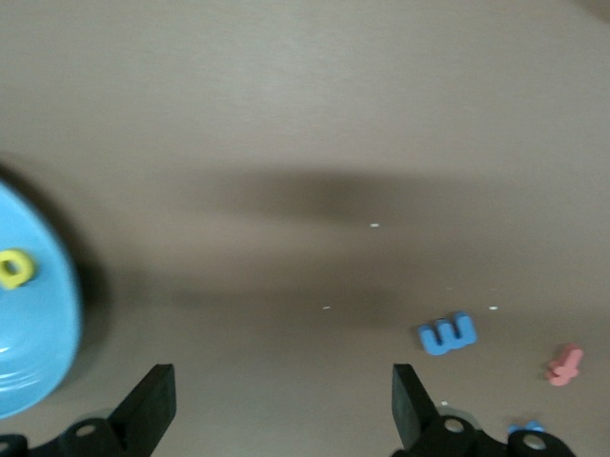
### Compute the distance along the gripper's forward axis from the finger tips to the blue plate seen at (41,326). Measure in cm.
The blue plate seen at (41,326) is 8.8 cm ahead.

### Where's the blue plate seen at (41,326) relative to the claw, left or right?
Hmm, left.

